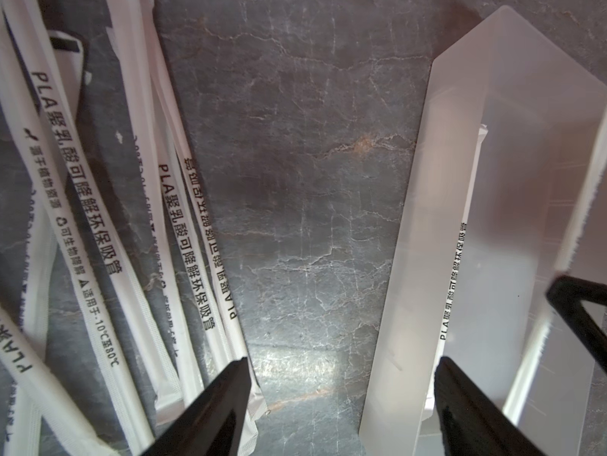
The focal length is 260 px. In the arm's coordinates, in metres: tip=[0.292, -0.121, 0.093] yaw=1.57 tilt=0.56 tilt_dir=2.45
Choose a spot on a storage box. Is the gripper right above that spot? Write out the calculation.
Storage box: pixel (506, 81)
Going straight down, the gripper lands at: (294, 301)
Error right in the picture ≈ 0.173 m
Error up in the picture ≈ 0.155 m
Picture right, in the arm's axes = (cos(yaw), sin(yaw)) = (cos(1.57), sin(1.57)) = (0.001, 1.000)
Picture up, in the arm's axes = (-sin(yaw), cos(yaw)) = (-1.000, 0.001)
Move = error right × picture right + error up × picture up = 0.173 × (0.001, 1.000) + 0.155 × (-1.000, 0.001) = (-0.155, 0.173) m
New position = tip + move = (0.292, -0.121) + (-0.155, 0.173) = (0.137, 0.052) m
Length of the move = √((-0.155)² + 0.173²) = 0.232 m
Lined up (within 0.02 m)? 0.232 ≥ 0.02, so no
